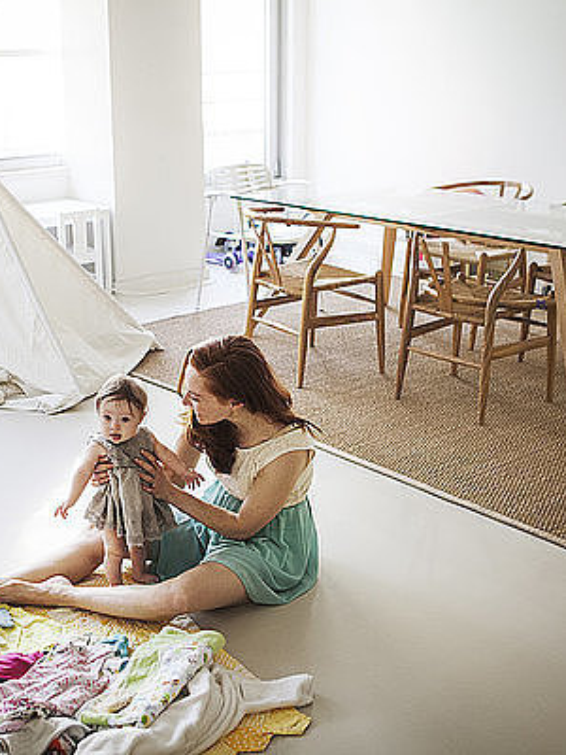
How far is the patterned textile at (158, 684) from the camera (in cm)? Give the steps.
Endpoints: (200, 630), (104, 728)
Real size ≈ 29.2 cm
Size in pixels = √((200 - 104)² + (728 - 630)²) = 137 px
Focal length ≈ 1080 px
Distance = focal length · real size / size in pixels = 1080 · 29.2 / 137 = 230.2 cm
